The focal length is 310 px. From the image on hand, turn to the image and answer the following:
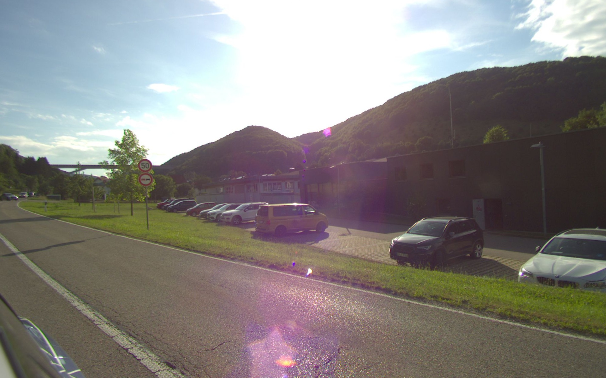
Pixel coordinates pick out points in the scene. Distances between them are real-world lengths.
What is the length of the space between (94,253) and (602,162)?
75.1 feet

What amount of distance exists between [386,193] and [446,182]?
579 centimetres

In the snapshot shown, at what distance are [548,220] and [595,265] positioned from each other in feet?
36.6

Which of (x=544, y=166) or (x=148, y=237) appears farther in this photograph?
(x=544, y=166)

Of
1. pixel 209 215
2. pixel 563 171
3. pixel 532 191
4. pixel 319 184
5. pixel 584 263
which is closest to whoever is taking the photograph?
pixel 584 263

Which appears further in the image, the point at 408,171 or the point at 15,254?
the point at 408,171

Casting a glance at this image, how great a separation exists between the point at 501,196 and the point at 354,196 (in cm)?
1155

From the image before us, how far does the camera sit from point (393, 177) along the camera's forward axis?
27872 mm

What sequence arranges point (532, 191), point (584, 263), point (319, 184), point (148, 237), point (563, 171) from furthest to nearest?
point (319, 184) > point (532, 191) > point (563, 171) > point (148, 237) > point (584, 263)

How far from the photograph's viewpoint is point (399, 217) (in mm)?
27579

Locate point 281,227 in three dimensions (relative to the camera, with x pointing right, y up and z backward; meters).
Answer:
(-1.02, -2.33, -19.08)

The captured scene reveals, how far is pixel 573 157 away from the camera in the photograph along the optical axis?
1736 centimetres

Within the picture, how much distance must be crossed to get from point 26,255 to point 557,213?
2400 centimetres

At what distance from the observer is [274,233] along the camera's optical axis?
1860cm

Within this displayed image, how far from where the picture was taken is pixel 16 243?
390 inches

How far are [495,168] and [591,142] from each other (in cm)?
487

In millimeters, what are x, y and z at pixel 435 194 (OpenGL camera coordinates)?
(10624, -510, -24467)

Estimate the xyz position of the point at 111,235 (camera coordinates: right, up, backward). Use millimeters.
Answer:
(-7202, -1782, -12137)

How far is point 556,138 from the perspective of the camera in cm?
1796

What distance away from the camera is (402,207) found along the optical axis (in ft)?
89.1

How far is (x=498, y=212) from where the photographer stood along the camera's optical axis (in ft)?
75.0

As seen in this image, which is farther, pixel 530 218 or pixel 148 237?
pixel 530 218

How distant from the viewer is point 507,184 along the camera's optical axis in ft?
66.4
